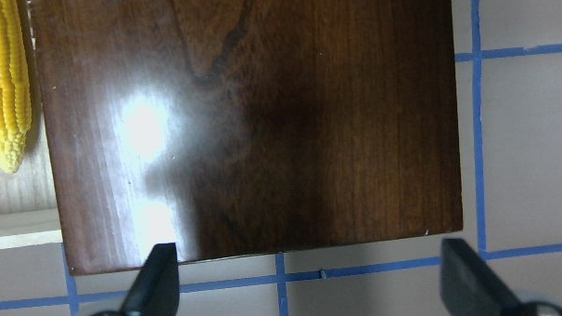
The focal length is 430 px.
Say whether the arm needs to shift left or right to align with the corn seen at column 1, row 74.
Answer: I'd say left.
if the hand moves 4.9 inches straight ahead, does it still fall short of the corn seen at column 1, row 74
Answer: Yes
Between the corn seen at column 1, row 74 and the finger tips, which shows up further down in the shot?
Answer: In the shot, the finger tips appear further down.
